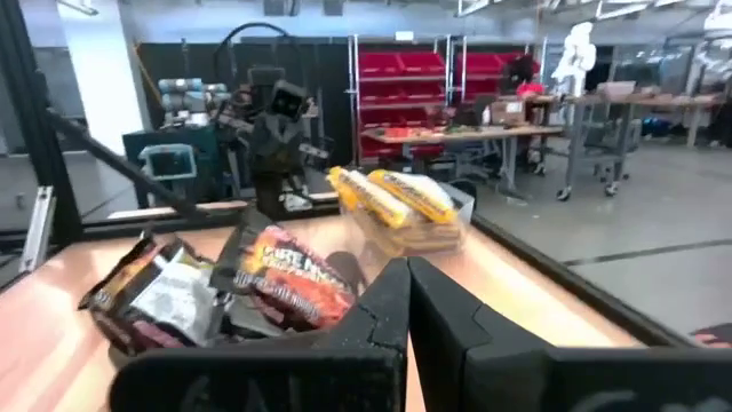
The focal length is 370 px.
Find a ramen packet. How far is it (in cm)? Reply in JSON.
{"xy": [149, 303], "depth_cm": 25.6}
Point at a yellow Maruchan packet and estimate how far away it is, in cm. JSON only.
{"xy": [415, 189], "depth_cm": 53.8}
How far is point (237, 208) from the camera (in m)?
0.783
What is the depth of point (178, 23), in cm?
460.6
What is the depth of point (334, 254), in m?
0.388
